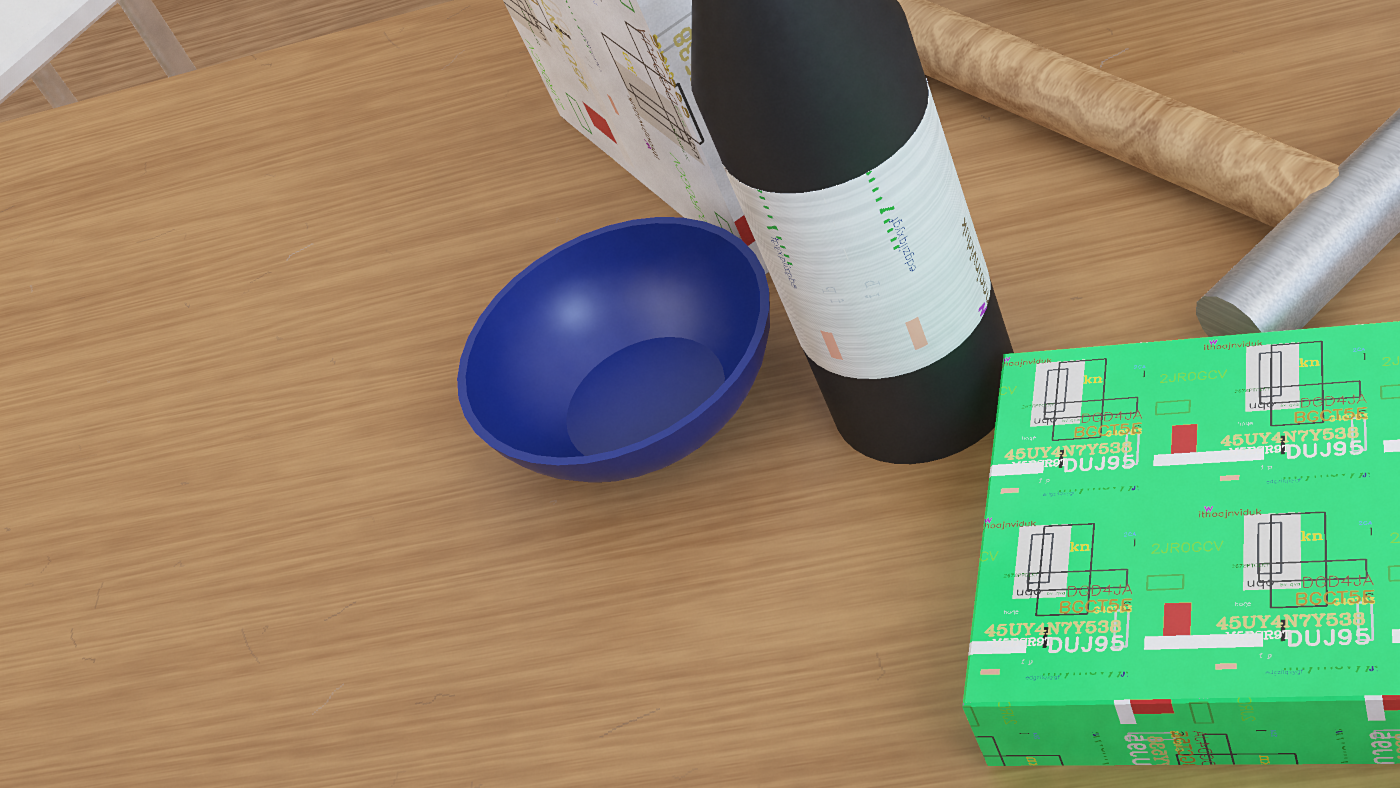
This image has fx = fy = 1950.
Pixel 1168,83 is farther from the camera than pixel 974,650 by 16.5 cm.
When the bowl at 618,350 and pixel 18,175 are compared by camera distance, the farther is pixel 18,175.
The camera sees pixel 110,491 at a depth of 71.2 cm.
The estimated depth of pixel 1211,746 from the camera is 48.8 cm.
